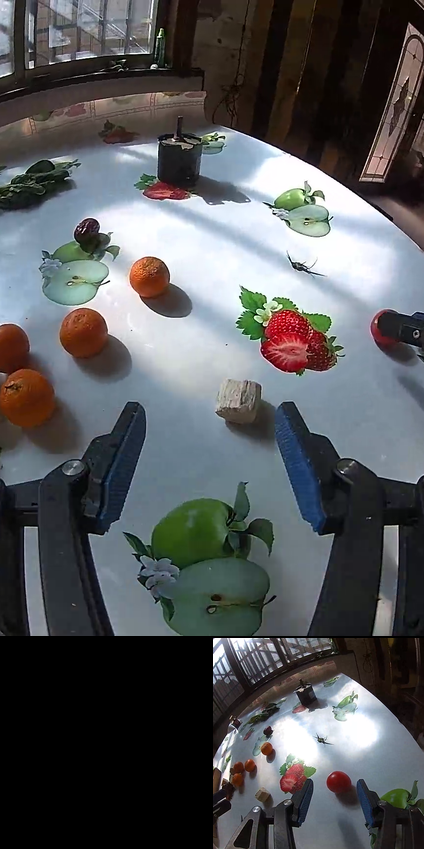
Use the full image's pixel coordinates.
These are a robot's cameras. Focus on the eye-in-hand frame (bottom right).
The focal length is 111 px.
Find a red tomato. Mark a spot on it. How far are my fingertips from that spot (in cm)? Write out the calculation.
Where the fingertips would meet: pixel (335, 783), depth: about 12.9 cm
Red tomato: pixel (338, 781), depth: about 13.0 cm
Ahead = object depth - fingertip depth = 13.0 - 12.9 = 0.1 cm
Right of the fingertips: about 0.4 cm
Down from the fingertips: about -0.1 cm
Straight-line distance = sqrt(ahead^2 + right^2 + down^2) = sqrt(0.1^2 + 0.4^2 + (-0.1)^2) = 0.4 cm
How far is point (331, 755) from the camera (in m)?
0.187
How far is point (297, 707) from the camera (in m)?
0.347
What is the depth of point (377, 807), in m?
0.071
